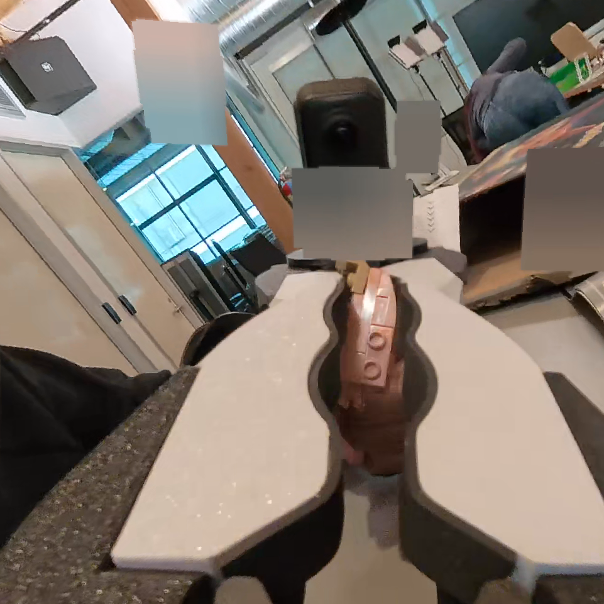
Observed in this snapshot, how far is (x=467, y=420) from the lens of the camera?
3.16 inches

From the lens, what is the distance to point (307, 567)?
7.4cm

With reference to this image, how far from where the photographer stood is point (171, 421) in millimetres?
86

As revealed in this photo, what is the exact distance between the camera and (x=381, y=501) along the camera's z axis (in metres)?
0.277

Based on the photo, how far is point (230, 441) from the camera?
0.265 feet

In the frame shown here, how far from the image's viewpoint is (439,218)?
48.7 cm

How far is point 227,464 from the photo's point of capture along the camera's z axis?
77 millimetres

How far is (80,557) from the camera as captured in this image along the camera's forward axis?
0.218 ft

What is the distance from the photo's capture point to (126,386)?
43.0cm
